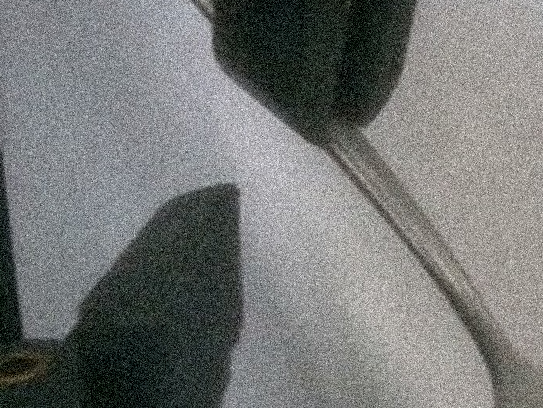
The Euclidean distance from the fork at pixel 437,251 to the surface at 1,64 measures 13.0 centimetres.
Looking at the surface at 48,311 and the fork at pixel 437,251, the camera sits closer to the fork at pixel 437,251.
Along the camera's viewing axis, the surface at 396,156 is 18.7 centimetres out.
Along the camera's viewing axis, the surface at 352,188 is 18.1 centimetres out.
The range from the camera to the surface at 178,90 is 19.0 centimetres.
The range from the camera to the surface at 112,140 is 18.1 centimetres.
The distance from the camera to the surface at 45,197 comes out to 17.2 centimetres.
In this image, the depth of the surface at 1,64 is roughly 18.8 centimetres.
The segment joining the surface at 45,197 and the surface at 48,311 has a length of 2.8 centimetres.
